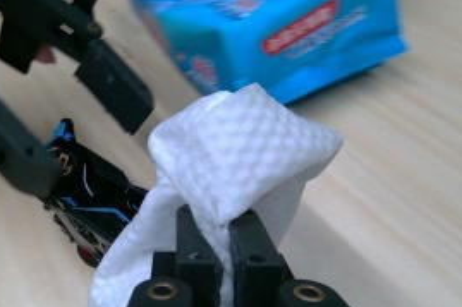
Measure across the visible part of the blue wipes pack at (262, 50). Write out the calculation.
Actual size: about 14.7 cm
Edges: (167, 50), (404, 50)
Size in pixels = 404 - 167 = 237 px
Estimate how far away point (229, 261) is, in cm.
8.5
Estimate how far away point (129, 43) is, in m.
0.316
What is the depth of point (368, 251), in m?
0.177
